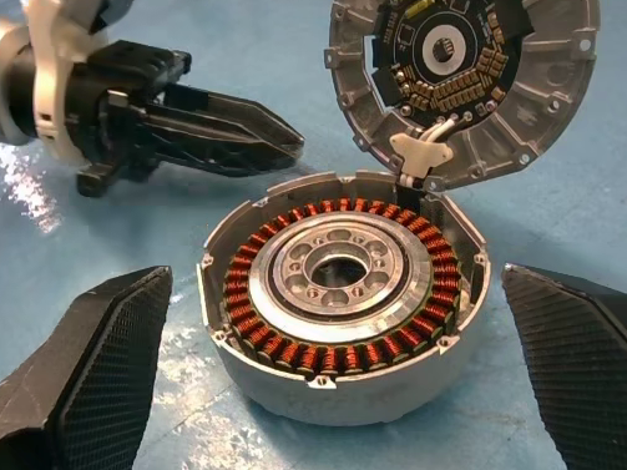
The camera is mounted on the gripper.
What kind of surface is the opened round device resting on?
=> It is resting on a shiny blue surface.
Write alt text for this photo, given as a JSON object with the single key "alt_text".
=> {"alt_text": "An opened round motor with a ring of copper coils sits on a blue surface, with its circuit-board cover raised behind it and dark gripper fingers at the sides."}
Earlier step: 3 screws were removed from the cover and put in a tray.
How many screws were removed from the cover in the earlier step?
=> In the earlier step, 3 screws were removed from the cover.
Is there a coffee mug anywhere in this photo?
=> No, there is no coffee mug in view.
How far from the spot at pixel (99, 337) is the motor housing at (345, 293)?
=> 98 mm
What's the camera's distance to the motor housing at (345, 293)?
=> 158 mm
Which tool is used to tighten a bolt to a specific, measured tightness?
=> A torque wrench is used to tighten a bolt to a specific tightness.
